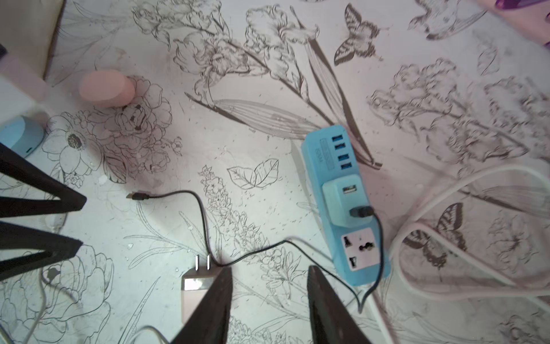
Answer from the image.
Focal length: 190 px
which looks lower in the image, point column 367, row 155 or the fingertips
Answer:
In the image, the fingertips appear lower than point column 367, row 155.
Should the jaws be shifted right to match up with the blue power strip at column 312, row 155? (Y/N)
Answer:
Y
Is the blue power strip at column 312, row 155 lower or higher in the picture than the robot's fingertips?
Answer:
In the picture, the blue power strip at column 312, row 155 appears higher than the robot's fingertips.
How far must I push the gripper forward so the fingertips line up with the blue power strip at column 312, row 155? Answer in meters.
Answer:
Around 0.138 m to go.
